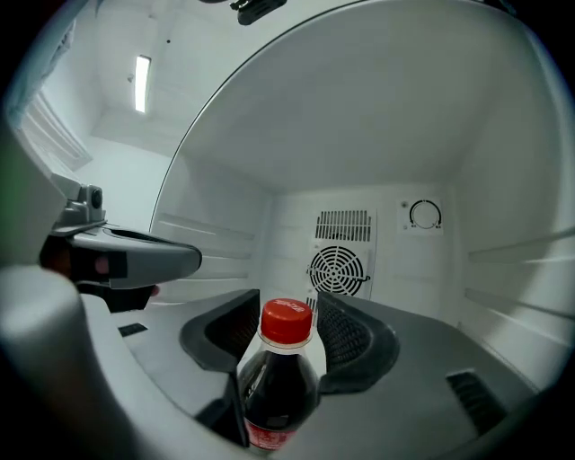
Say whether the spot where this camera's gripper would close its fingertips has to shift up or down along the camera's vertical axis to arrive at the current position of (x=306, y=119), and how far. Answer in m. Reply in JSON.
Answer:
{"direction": "up", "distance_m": 0.144}

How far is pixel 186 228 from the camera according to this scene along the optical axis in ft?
0.592

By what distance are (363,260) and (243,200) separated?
229mm

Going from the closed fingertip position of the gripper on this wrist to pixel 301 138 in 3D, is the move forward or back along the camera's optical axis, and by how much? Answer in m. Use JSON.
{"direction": "forward", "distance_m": 0.020}

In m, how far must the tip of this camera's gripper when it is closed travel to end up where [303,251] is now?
0.130

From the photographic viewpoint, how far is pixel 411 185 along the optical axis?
149 millimetres

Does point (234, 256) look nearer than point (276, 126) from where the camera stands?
No

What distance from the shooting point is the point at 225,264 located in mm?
232

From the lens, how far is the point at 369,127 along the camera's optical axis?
0.091 meters

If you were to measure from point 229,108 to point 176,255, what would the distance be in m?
0.137

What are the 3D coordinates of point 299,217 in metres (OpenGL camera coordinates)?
(0.019, 0.011, -0.253)

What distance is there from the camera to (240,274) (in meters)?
0.255

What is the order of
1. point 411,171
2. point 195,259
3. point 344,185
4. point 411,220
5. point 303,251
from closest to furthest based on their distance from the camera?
point 195,259, point 411,171, point 411,220, point 344,185, point 303,251

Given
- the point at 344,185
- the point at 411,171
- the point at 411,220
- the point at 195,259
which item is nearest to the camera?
the point at 195,259

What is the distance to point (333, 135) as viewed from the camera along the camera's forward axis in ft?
0.367

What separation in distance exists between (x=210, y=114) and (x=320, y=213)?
20.6 centimetres

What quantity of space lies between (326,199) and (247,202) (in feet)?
0.495

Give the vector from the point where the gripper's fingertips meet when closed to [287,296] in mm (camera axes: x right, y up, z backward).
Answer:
(4, -79, -122)

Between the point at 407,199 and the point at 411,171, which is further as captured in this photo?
the point at 407,199

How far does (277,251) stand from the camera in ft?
0.874

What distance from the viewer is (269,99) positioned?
8.8 cm

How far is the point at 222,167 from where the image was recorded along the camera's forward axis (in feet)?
0.661

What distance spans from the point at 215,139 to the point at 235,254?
197 millimetres

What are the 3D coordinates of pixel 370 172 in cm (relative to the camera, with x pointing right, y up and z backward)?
(10.4, 6.6, -15.4)

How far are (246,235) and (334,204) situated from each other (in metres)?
0.177

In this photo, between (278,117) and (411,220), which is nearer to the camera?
(278,117)

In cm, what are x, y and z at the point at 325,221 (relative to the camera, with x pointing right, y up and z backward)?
(5.9, 0.4, -22.1)
